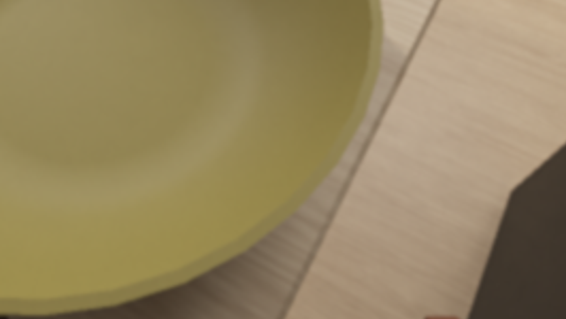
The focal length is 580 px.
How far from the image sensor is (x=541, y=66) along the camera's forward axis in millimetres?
1229

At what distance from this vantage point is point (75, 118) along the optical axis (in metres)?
0.164

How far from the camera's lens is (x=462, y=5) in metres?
1.282

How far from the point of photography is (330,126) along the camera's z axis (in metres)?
0.142

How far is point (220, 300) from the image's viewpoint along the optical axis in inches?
5.97

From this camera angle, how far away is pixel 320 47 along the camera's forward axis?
164 mm

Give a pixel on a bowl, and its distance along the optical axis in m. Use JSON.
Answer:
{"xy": [64, 62], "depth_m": 0.172}
